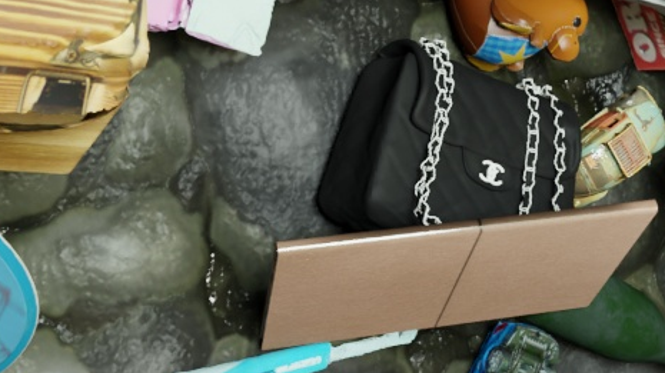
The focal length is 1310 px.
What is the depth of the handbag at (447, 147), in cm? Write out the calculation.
Endpoints: (331, 142), (581, 141)
Real span ≈ 15.3 cm
Span in the image = √((581 − 331)² + (142 − 141)²) = 250 px
Depth = focal length × real span ÷ span in the image = 1310 × 15.3 ÷ 250 = 80.2 cm
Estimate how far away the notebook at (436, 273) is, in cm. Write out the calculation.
Endpoints: (268, 291), (633, 246)
Real span ≈ 21.1 cm
Span in the image = √((633 − 268)² + (291 − 246)²) = 368 px
Depth = focal length × real span ÷ span in the image = 1310 × 21.1 ÷ 368 = 75.1 cm
